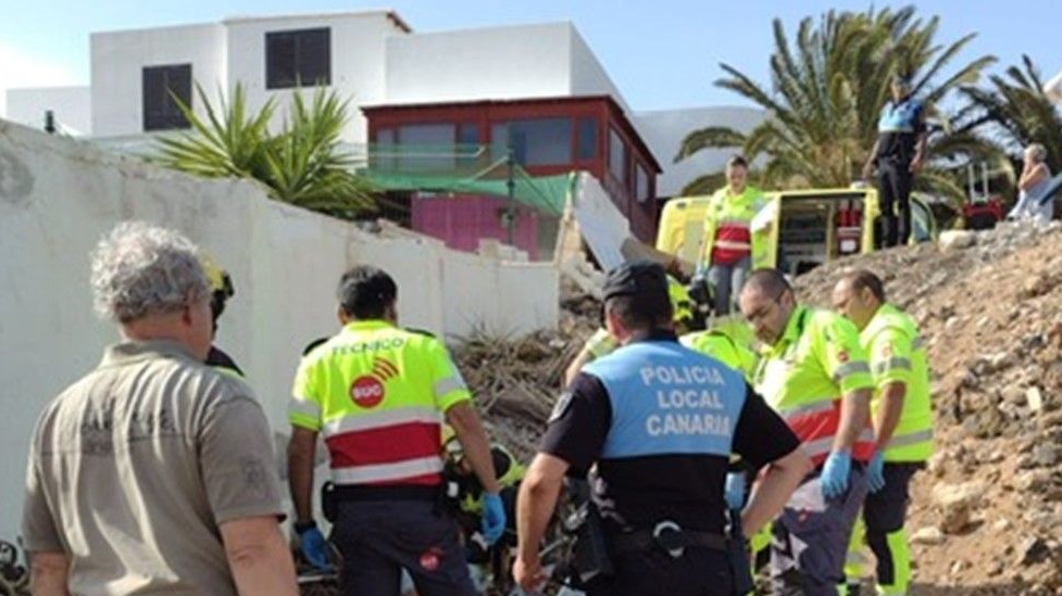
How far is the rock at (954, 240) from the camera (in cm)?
1072.7
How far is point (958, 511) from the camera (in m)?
6.141
